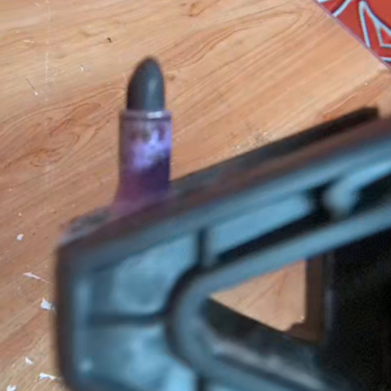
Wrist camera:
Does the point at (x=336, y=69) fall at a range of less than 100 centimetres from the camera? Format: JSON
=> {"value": true}
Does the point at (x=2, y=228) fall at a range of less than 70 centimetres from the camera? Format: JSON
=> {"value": true}
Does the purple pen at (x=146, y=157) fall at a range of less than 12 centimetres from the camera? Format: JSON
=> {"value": true}
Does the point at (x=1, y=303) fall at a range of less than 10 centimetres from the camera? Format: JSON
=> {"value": false}
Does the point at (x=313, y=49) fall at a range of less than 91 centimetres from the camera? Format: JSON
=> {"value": true}
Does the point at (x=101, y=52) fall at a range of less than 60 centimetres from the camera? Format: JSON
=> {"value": true}
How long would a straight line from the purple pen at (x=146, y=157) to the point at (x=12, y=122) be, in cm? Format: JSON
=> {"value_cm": 30.7}
